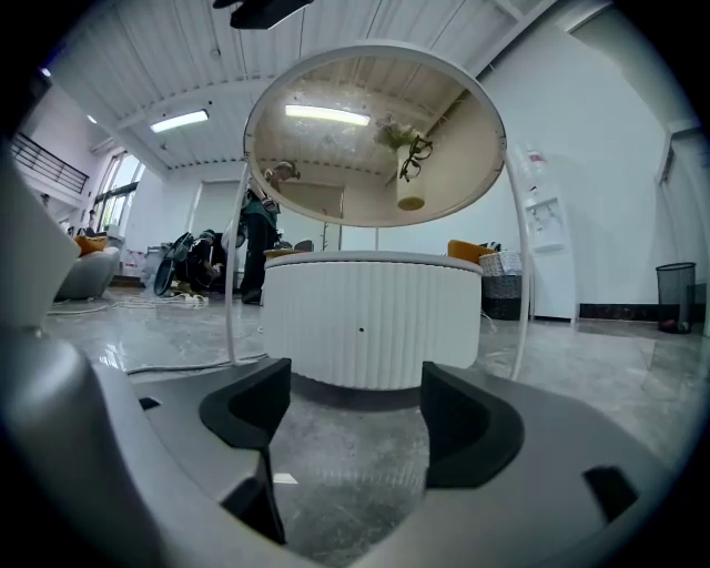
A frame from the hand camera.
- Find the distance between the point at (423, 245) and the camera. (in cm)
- 245.0 cm
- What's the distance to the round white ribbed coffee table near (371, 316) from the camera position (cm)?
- 17.1 cm
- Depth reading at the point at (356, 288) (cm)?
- 17.3 cm
